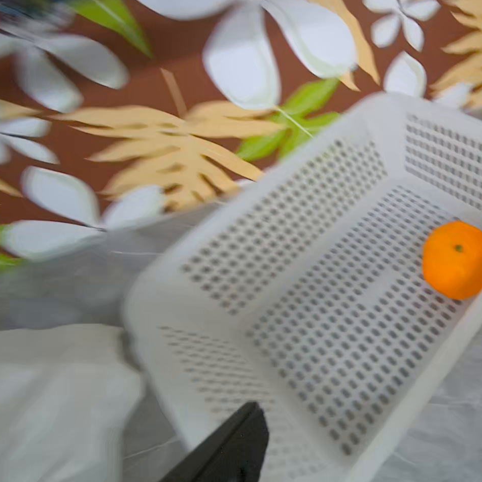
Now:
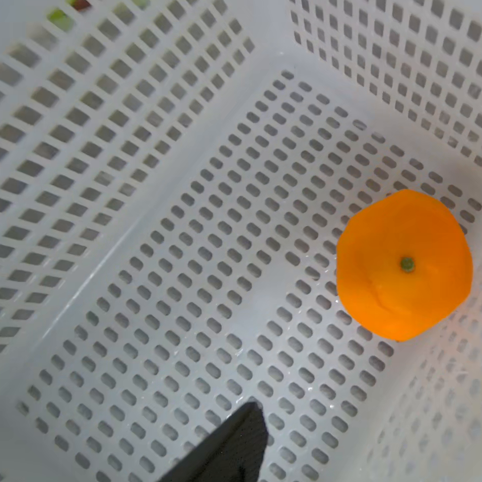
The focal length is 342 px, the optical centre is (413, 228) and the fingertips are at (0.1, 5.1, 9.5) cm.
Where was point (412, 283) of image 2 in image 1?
[461, 256]
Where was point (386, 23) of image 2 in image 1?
[451, 154]
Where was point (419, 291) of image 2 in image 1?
[464, 261]
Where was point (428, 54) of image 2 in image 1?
[470, 164]
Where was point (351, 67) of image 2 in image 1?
[433, 178]
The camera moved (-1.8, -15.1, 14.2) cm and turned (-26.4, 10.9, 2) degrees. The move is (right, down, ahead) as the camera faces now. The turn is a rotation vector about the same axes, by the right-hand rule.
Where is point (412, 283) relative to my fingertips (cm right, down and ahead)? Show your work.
Same point in image 1: (461, 256)
Lens distortion: small
Corrected for the turn = (461, 256) rotated by (26.4, -10.9, -2) degrees = (394, 91)
Parallax in y = 91 - 283 = -192 px
Pixels from centre = 91 - 228 = -137 px
Depth = (focal length · move down - pixels from centre · move ahead) / parallax = (342 · (-15.1) - (-137) · 14.2) / (-192) = (-5164.2 - (-1945.4)) / (-192) = -3218.8 / (-192) = 16.8 cm
Right of the camera ≈ -0.1 cm
Down from the camera ≈ 2.5 cm
From the fingertips = (right, down, depth) - fingertips = (-0.1, 2.5, 16.8) - (0.1, 5.1, 9.5) = (-0.2, -2.6, 7.3) cm
Between the fingers? no
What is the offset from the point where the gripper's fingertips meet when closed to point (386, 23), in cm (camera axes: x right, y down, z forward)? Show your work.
Same point in image 1: (451, 154)
Lens distortion: small
Corrected for the turn = (451, 154) rotated by (26.4, -10.9, -2) degrees = (379, -45)
Parallax in y = -45 - 23 = -68 px
Pixels from centre = -45 - 228 = -273 px
Depth = (focal length · move down - pixels from centre · move ahead) / parallax = (342 · (-15.1) - (-273) · 14.2) / (-68) = (-5164.2 - (-3876.6)) / (-68) = -1287.6 / (-68) = 18.9 cm
Right of the camera ≈ -1.5 cm
Down from the camera ≈ -10.6 cm
From the fingertips = (right, down, depth) - fingertips = (-1.5, -10.6, 18.9) - (0.1, 5.1, 9.5) = (-1.6, -15.7, 9.4) cm
Between the fingers? no
